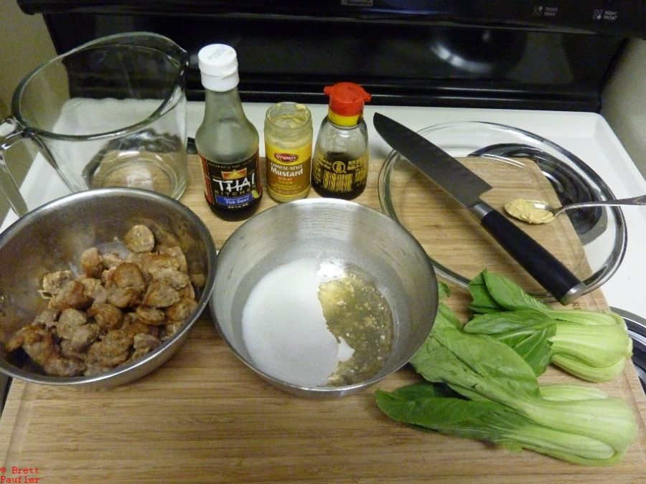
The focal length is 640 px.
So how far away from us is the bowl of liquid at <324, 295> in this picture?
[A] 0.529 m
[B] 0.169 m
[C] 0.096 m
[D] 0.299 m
A
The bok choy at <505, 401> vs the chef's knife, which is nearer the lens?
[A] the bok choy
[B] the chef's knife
A
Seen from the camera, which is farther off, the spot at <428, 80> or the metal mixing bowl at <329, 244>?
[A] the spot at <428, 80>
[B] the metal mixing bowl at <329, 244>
A
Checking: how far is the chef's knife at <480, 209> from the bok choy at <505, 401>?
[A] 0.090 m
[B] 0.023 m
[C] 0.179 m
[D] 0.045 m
C
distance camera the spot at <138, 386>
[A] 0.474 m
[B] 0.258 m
A
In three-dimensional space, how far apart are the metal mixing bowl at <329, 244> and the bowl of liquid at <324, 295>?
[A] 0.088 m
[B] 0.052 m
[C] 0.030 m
B
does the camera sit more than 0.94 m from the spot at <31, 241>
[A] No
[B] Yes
A
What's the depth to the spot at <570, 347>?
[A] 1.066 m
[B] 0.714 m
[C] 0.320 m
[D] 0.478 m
D
